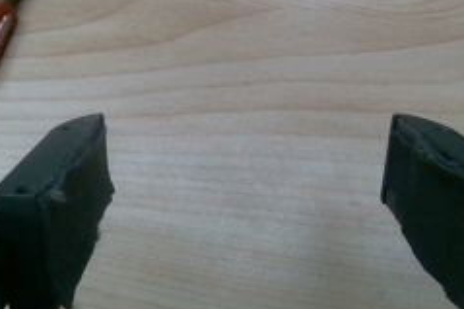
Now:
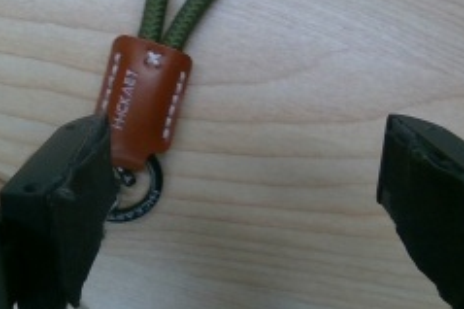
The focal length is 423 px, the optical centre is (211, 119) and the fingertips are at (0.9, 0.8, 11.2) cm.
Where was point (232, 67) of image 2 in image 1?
[53, 18]
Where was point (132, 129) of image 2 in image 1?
out of view
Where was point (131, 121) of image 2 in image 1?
out of view
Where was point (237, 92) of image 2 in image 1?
[56, 34]
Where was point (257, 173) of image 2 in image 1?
[69, 92]
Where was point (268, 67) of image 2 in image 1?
[82, 14]
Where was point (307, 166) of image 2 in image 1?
[115, 80]
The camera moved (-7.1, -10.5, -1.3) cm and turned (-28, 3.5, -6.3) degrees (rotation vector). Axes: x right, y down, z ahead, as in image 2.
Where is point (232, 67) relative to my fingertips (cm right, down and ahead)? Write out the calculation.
In image 1: (53, 18)
Lens distortion: small
Without the rotation = (53, 18) rotated by (28, -3.5, 6.3) degrees = (-3, -290)
Parallax in y = -290 − 67 = -357 px
Pixels from centre = -290 − 119 = -409 px
Depth = (focal length × move down − pixels from centre × move ahead) / parallax = (423 × (-10.5) − (-409) × (-1.3)) / (-357) = (-4441.5 − 531.7) / (-357) = -4973.2 / (-357) = 13.9 cm
Right of the camera = (x − centre x) × depth / focal length = (232 − 211) × 13.9 / 423 = 0.7 cm
Down from the camera = (y − centre y) × depth / focal length = (67 − 119) × 13.9 / 423 = -1.7 cm
From the fingertips = (right, down, depth) − fingertips = (0.7, -1.7, 13.9) − (0.9, 0.8, 11.2) = (-0.2, -2.5, 2.7) cm
Between the fingers? no
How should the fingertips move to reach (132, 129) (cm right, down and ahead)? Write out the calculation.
In image 1: out of view, so can't triangulate
Depth ≈ 12.6 cm
Right of the camera = (x − centre x) × depth / focal length = (132 − 211) × 12.6 / 423 = -2.4 cm
Down from the camera = (y − centre y) × depth / focal length = (129 − 119) × 12.6 / 423 = 0.3 cm
From the fingertips = (right, down, depth) − fingertips = (-2.4, 0.3, 12.6) − (0.9, 0.8, 11.2) = (-3.3, -0.5, 1.4) cm
Between the fingers? maybe
